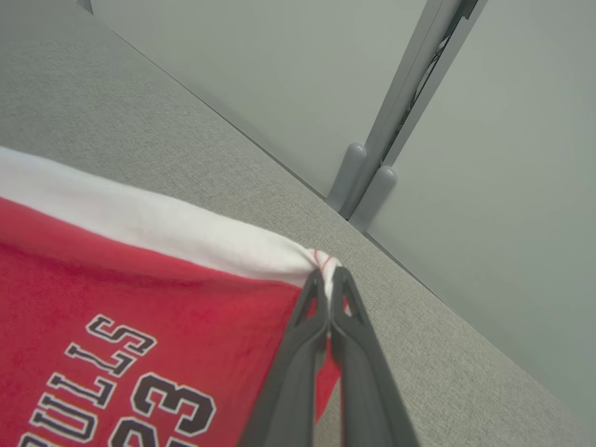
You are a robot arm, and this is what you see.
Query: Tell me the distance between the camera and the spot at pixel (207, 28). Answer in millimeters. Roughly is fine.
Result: 671 millimetres.
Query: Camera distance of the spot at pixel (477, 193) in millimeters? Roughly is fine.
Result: 440 millimetres, roughly.
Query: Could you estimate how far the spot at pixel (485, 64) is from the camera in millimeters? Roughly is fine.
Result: Looks like 369 millimetres.
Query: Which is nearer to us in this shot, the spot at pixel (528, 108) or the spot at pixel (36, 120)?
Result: The closer one is the spot at pixel (36, 120).
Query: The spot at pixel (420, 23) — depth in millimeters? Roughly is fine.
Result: The depth is 401 millimetres.
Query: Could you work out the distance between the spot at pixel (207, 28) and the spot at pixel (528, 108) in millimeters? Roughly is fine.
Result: Approximately 617 millimetres.
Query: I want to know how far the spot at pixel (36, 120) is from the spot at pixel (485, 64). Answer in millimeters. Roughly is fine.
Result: I'd say 460 millimetres.
